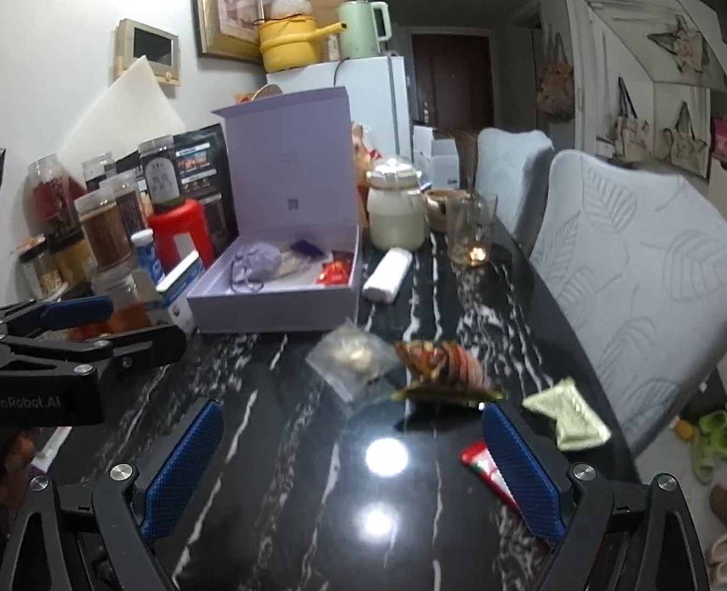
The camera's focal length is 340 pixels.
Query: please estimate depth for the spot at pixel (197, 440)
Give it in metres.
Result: 0.088
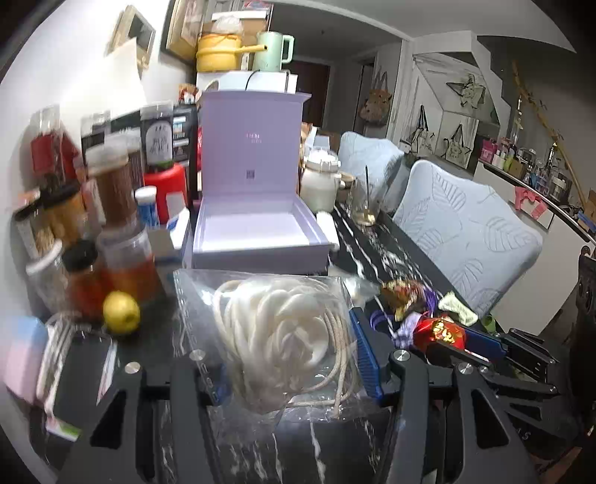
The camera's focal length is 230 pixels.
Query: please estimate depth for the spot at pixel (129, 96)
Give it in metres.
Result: 0.358
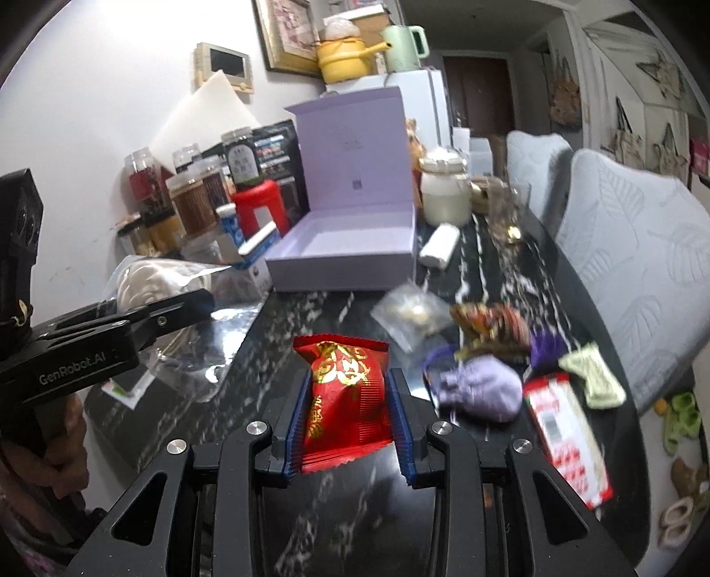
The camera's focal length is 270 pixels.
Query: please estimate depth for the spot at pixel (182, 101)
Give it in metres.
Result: 0.423
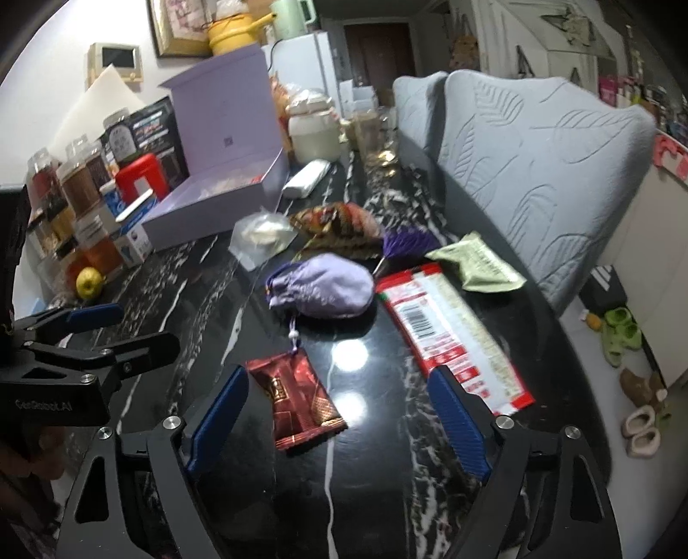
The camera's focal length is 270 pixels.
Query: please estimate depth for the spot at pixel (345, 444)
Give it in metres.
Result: 0.132
